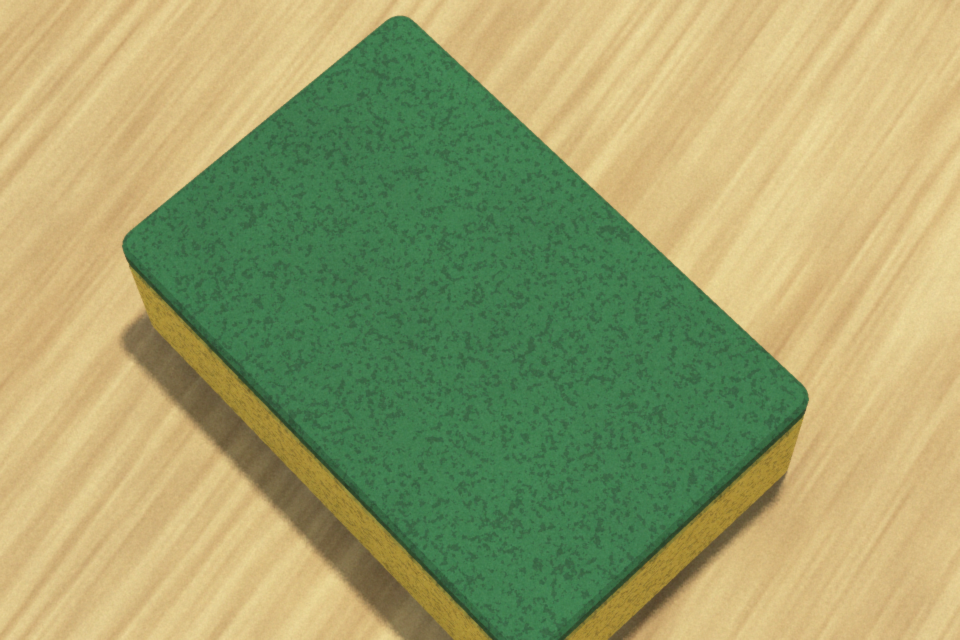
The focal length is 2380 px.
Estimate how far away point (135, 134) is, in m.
0.490
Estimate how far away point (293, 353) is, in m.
0.430
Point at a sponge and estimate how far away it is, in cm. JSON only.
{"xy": [465, 348], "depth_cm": 42.9}
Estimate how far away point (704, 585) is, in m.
0.451
